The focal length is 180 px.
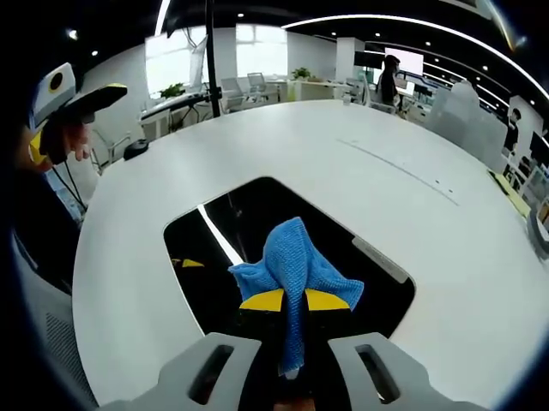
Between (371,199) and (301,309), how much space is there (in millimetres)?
174

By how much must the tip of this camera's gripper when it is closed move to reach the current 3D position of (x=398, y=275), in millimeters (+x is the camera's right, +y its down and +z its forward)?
(91, 5, 5)

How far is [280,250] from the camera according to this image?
120 mm

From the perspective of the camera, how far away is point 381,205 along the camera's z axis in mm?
207

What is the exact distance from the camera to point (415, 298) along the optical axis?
116 mm

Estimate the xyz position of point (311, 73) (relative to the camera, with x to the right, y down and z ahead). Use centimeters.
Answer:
(82.0, -415.1, 433.6)

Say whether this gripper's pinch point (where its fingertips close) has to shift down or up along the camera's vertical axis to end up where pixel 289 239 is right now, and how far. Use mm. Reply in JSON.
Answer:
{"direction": "up", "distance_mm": 34}

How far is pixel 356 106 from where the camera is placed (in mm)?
754

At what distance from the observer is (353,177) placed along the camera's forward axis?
0.255 meters

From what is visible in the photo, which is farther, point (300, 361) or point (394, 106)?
point (394, 106)

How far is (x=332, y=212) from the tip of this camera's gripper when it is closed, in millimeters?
98

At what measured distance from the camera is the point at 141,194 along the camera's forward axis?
23.8 centimetres

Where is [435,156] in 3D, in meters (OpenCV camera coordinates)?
(0.414, -0.145, 0.354)

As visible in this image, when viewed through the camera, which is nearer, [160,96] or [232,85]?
[160,96]

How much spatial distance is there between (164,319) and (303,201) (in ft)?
0.621

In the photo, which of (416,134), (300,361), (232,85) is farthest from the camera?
(232,85)

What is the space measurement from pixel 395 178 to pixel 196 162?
35.6 centimetres

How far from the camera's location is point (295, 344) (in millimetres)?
89

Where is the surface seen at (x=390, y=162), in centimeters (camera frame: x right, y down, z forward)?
(20.4, -9.0, 29.8)

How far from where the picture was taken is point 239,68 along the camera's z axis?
340.0cm

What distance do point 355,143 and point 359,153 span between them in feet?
0.177

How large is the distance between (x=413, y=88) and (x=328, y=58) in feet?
13.045

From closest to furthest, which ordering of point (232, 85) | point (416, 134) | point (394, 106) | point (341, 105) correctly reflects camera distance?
point (416, 134) → point (341, 105) → point (394, 106) → point (232, 85)

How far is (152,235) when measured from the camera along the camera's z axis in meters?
0.174

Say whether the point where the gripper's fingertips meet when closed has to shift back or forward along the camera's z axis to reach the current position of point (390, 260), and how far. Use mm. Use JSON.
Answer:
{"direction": "forward", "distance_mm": 21}

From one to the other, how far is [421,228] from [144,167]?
20.89 inches

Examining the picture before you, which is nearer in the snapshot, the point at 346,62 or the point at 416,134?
the point at 416,134
